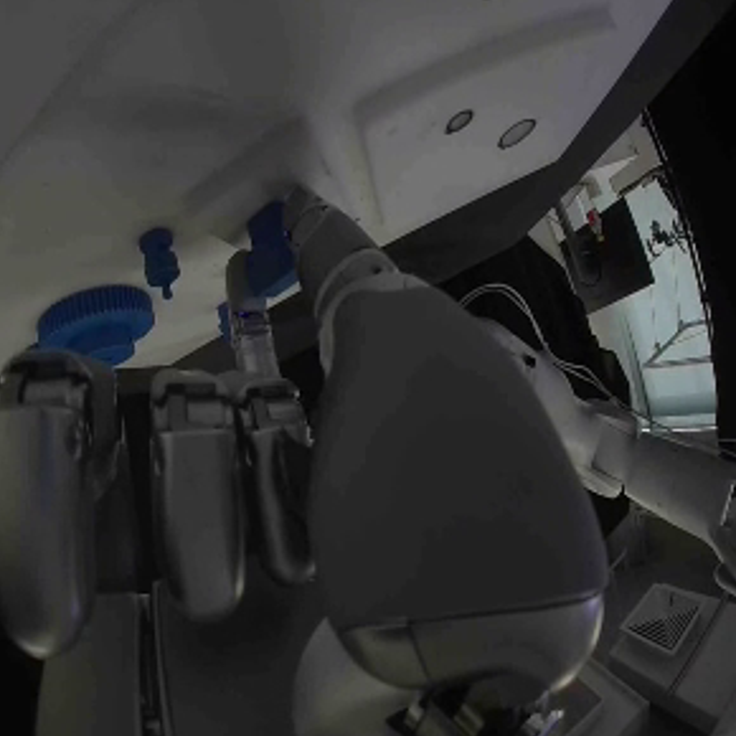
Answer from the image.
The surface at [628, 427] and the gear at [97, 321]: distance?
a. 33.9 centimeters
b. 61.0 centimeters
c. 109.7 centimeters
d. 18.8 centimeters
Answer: b
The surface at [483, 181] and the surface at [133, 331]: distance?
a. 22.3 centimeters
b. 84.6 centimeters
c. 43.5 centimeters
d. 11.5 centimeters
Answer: a
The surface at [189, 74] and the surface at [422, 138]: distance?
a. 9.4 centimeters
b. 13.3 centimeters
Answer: a
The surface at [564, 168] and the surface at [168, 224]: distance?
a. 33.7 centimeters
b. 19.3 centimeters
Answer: a
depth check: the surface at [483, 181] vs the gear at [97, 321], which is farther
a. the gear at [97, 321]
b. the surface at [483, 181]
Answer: b
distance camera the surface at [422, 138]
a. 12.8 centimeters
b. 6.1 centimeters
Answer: a
